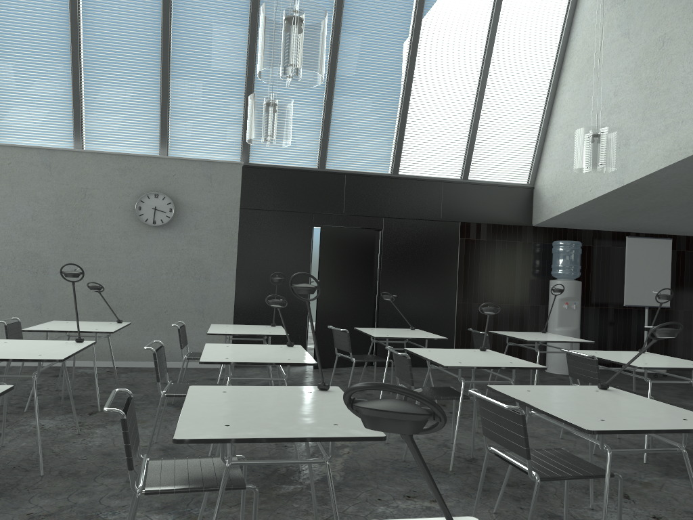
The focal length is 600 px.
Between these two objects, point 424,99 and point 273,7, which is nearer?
point 273,7

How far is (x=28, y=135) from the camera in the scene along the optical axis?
7.12 meters

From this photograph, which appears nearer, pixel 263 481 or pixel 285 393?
pixel 285 393

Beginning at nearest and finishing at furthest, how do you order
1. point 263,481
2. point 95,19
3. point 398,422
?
point 398,422, point 263,481, point 95,19

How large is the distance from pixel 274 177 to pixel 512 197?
130 inches

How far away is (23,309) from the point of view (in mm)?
6871

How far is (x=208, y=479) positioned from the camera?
7.41ft

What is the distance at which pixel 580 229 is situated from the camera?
851 cm

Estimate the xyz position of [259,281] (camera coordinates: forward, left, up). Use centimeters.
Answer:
(762, 110, -27)

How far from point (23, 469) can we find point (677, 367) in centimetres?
422

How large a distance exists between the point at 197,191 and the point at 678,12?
5498 mm

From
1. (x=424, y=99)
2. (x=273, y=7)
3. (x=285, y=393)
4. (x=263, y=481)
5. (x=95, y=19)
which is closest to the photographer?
(x=285, y=393)

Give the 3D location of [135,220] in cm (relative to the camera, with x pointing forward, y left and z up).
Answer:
(713, 251, 47)

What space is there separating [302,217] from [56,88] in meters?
3.26

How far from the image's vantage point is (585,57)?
7.41 m

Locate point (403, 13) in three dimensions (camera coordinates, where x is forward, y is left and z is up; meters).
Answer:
(7.45, -0.71, 3.05)

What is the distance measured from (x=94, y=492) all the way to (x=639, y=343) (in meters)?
7.83

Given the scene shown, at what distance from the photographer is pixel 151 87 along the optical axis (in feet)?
23.6

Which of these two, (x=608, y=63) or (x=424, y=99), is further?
(x=424, y=99)

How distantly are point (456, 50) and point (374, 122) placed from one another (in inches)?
53.7

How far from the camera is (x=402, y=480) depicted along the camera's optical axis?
3.56 meters

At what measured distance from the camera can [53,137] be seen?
718 cm

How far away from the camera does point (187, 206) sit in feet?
23.8
